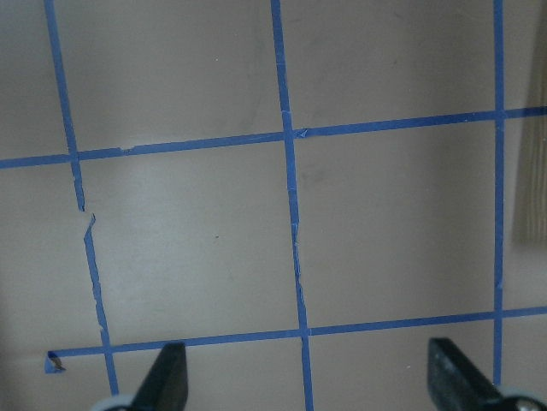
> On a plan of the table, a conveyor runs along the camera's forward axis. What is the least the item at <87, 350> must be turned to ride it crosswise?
roughly 4°
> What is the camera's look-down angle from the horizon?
roughly 79°
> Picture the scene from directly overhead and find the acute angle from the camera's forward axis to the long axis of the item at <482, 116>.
roughly 82°
